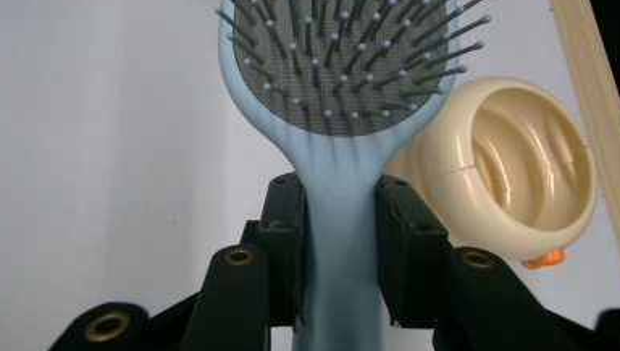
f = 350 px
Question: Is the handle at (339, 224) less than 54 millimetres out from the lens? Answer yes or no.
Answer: No.

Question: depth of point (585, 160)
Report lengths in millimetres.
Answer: Roughly 195 millimetres.

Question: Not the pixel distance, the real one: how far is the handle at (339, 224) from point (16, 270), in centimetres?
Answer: My estimate is 21.1 centimetres.

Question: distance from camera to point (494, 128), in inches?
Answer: Point (494, 128) sits about 8.6 inches away.

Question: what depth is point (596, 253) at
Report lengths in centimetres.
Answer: The camera is 30.5 centimetres from point (596, 253).

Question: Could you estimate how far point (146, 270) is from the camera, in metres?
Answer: Depth: 0.209 metres.

